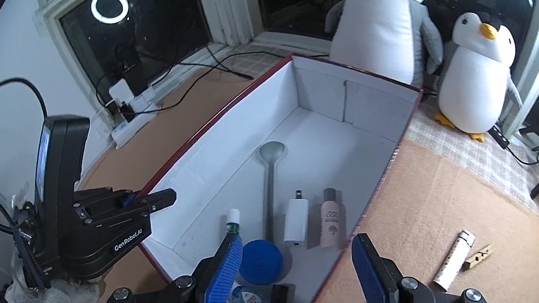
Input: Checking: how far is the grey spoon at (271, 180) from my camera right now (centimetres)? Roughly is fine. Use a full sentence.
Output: Along the camera's viewing axis, the grey spoon at (271, 180) is 30 centimetres out.
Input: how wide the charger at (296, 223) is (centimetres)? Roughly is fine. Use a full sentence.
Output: Measured across, the charger at (296, 223) comes to 2 centimetres.
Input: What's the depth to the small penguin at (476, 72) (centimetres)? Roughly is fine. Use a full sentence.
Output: Relative to the camera, the small penguin at (476, 72) sits at a depth of 23 centimetres.
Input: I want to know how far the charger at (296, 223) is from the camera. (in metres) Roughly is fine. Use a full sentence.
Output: The charger at (296, 223) lies at roughly 0.23 metres from the camera.
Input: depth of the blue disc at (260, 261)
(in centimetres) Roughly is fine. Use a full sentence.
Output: The distance between the lens and the blue disc at (260, 261) is 23 centimetres.
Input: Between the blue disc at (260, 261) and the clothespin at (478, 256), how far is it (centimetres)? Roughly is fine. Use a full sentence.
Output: Measured in 3D, the distance from the clothespin at (478, 256) to the blue disc at (260, 261) is 26 centimetres.
